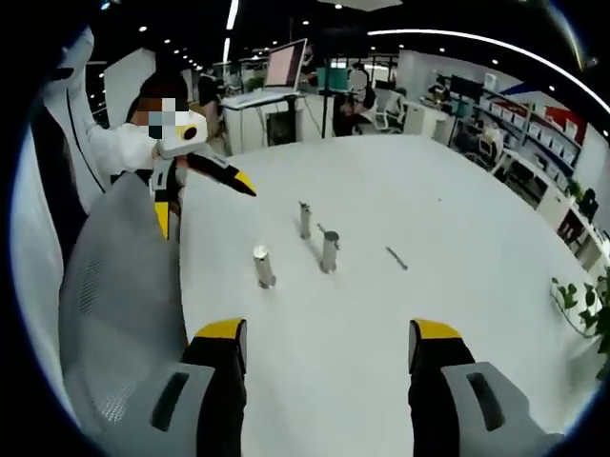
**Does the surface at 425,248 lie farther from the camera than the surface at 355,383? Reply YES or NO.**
YES

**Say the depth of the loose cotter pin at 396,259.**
about 311 millimeters

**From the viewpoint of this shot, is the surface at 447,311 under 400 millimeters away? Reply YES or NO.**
YES

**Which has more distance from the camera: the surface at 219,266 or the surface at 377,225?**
the surface at 377,225

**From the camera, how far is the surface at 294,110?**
about 876 millimeters

